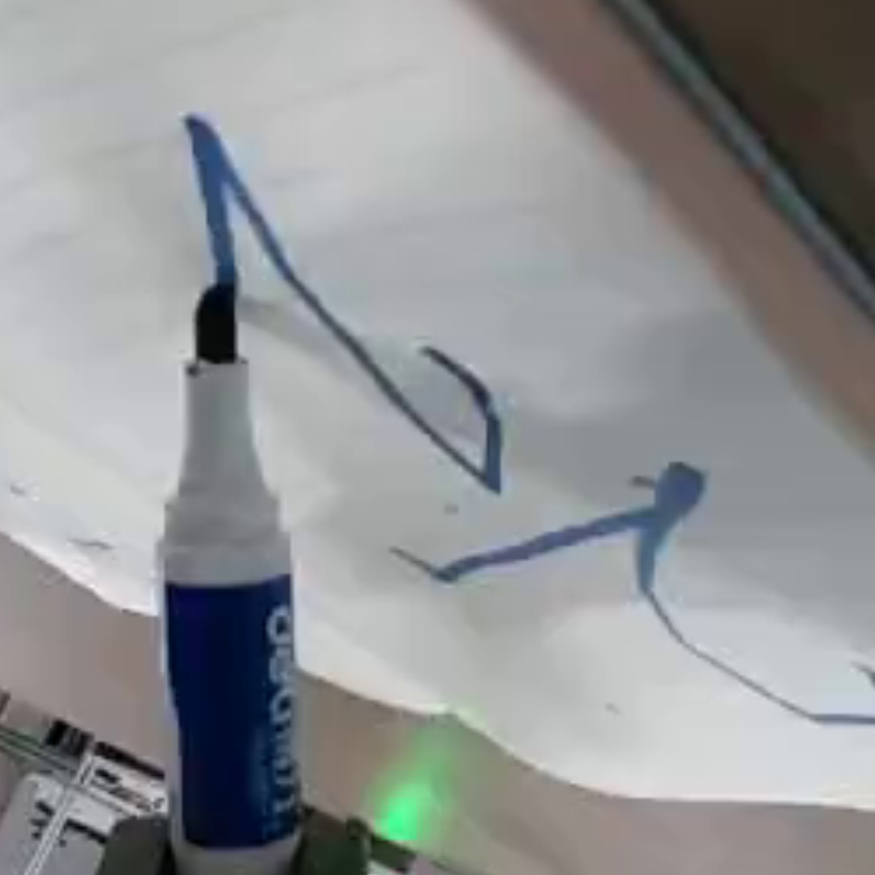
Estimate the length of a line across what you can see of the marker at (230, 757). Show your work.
True size: about 1.2 cm
Endpoints: (176, 759), (292, 755)
Size in pixels = sqrt((292 - 176)^2 + (759 - 755)^2) = 116 px
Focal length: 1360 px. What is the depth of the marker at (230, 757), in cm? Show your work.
Depth = focal length * true size / size in pixels = 1360 * 1.2 / 116 = 14.1 cm
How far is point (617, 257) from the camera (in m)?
0.10
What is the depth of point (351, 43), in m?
0.09
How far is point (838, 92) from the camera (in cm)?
8.7
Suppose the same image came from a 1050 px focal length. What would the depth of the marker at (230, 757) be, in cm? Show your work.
Depth = focal length * true size / size in pixels = 1050 * 1.2 / 116 = 10.9 cm
